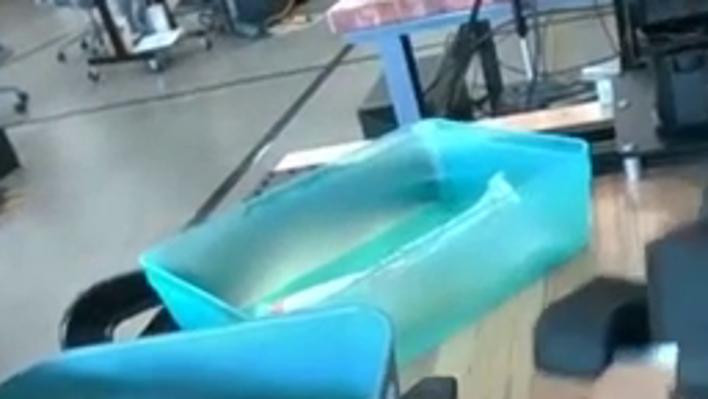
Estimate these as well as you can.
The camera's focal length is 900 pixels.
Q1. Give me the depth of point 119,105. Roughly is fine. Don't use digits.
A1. nineteen feet

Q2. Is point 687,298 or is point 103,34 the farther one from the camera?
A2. point 103,34

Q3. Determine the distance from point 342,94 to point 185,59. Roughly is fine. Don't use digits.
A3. six feet

